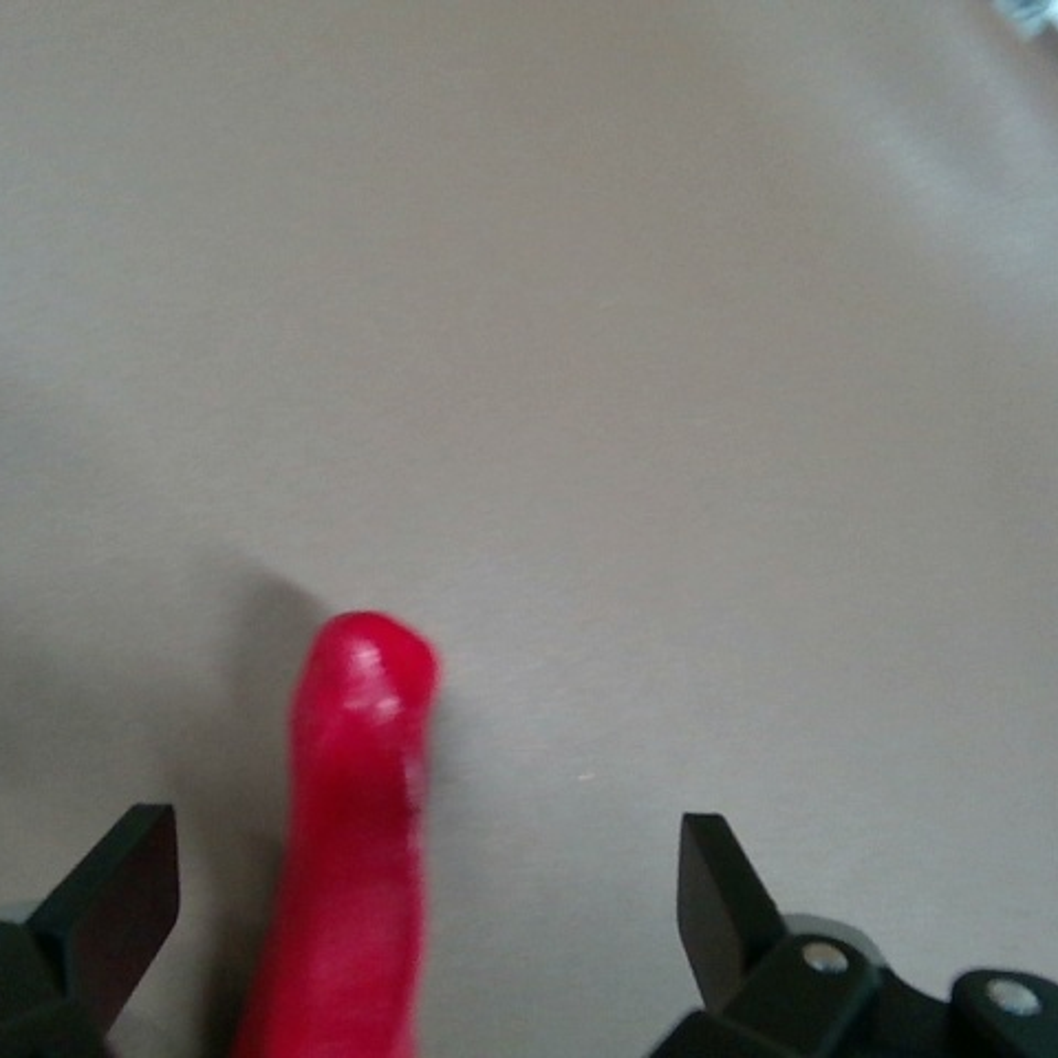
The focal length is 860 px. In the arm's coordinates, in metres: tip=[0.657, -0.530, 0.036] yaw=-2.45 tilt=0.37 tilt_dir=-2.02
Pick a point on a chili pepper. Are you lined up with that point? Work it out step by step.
Chili pepper: pixel (351, 871)
Where the gripper would land: (418, 849)
Error right in the picture ≈ -0.014 m
Error up in the picture ≈ -0.001 m
Picture right, in the arm's axes = (cos(yaw), sin(yaw)) = (cos(-2.45), sin(-2.45)) = (-0.770, -0.638)
Picture up, in the arm's axes = (-sin(yaw), cos(yaw)) = (0.638, -0.770)
Move = error right × picture right + error up × picture up = -0.014 × (-0.770, -0.638) + (-0.001) × (0.638, -0.770) = (0.010, 0.010) m
Goal = tip + move = (0.657, -0.530) + (0.010, 0.010) = (0.667, -0.520) m
Length of the move = √(0.010² + 0.010²) = 0.014 m
Lined up (within 0.02 m)? 0.014 < 0.02, so yes
